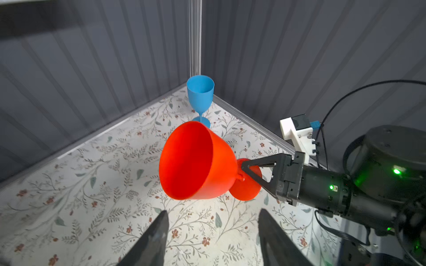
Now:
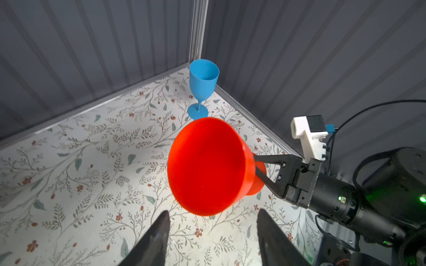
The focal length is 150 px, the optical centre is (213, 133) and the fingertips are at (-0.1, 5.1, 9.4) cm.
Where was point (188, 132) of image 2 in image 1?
[174, 139]
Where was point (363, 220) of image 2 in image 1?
[359, 207]
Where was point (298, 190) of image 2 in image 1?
[287, 183]
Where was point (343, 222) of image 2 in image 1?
[341, 213]
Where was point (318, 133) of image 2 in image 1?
[303, 130]
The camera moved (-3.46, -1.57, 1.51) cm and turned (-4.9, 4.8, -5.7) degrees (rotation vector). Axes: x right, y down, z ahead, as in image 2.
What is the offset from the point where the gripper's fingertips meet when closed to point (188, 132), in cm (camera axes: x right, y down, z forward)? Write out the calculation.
Match in image 1: (174, 139)
Lens distortion: small
Corrected for the turn = (174, 139) rotated by (4.9, -4.8, 5.7) degrees = (160, 122)
Parallax in x = 160 - 188 = -28 px
Pixels from centre = 160 - 213 = -53 px
Depth = (focal length * move right - pixels from centre * move ahead) / parallax = (150 * (-3.46) - (-53) * 1.51) / (-28) = (-519 - (-80.03)) / (-28) = -438.97 / (-28) = 15.7 cm
Right of the camera = (x - centre x) * depth / focal length = (188 - 213) * 15.7 / 150 = -2.6 cm
Down from the camera = (y - centre y) * depth / focal length = (132 - 133) * 15.7 / 150 = -0.1 cm
From the fingertips = (right, down, depth) - fingertips = (-2.6, -0.1, 15.7) - (-0.1, 5.1, 9.4) = (-2.5, -5.2, 6.3) cm
Would closing now pinch that exact spot? no
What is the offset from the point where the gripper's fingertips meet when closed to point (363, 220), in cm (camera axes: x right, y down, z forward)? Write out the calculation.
Match in image 1: (359, 207)
Lens distortion: small
Corrected for the turn = (359, 207) rotated by (4.9, -4.8, 5.7) degrees = (325, 199)
Parallax in x = 325 - 363 = -38 px
Pixels from centre = 325 - 213 = 112 px
Depth = (focal length * move right - pixels from centre * move ahead) / parallax = (150 * (-3.46) - 112 * 1.51) / (-38) = (-519 - 169.12) / (-38) = -688.12 / (-38) = 18.1 cm
Right of the camera ~ 18.2 cm
Down from the camera ~ 9.9 cm
From the fingertips = (right, down, depth) - fingertips = (18.2, 9.9, 18.1) - (-0.1, 5.1, 9.4) = (18.3, 4.8, 8.7) cm
Would closing now pinch that exact spot? no
